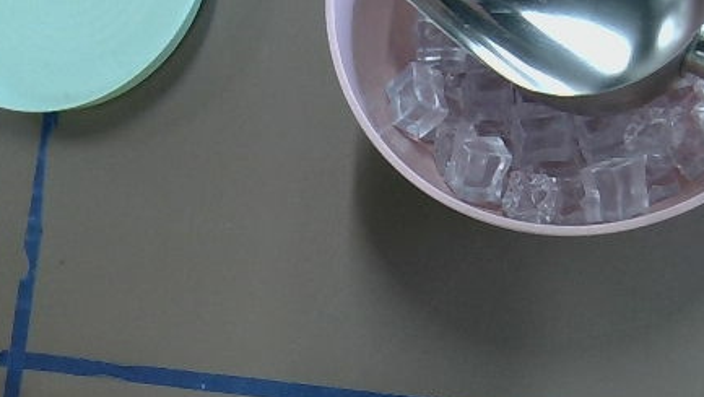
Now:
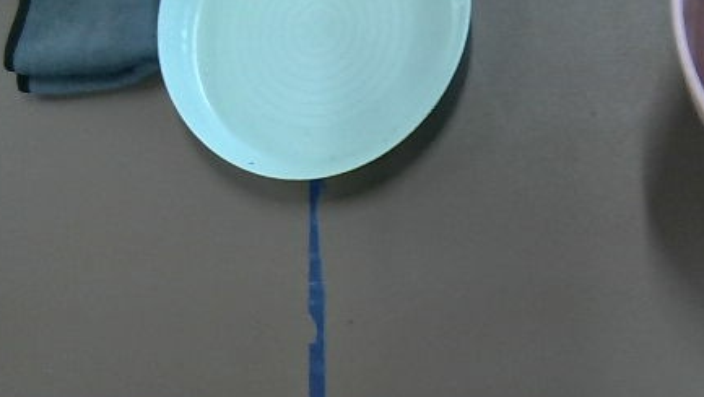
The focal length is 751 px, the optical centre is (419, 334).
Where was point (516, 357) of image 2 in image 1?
[213, 315]
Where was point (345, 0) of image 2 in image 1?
out of view
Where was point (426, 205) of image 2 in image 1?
[150, 155]
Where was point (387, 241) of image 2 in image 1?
[109, 185]
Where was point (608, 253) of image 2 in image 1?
[313, 223]
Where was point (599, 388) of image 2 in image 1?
[285, 354]
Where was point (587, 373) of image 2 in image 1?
[277, 338]
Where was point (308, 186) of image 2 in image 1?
[41, 120]
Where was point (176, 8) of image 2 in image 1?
out of view
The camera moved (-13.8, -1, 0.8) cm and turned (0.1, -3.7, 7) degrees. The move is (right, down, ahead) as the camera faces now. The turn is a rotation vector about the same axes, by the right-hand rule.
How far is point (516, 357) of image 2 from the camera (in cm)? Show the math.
Match in image 1: (213, 315)
Lens distortion: small
Corrected for the turn = (213, 315) rotated by (-0.1, 3.7, -7) degrees = (264, 339)
Parallax in x = 264 − 516 = -252 px
Pixels from centre = 264 − 419 = -155 px
Depth = (focal length × move right − pixels from centre × move ahead) ÷ parallax = (751 × (-13.8) − (-155) × 0.8) ÷ (-252) = (-10363.8 − (-124)) ÷ (-252) = -10239.8 ÷ (-252) = 40.6 cm
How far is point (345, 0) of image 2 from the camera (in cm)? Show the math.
Match in image 1: out of view, so can't triangulate
Depth ≈ 43.8 cm
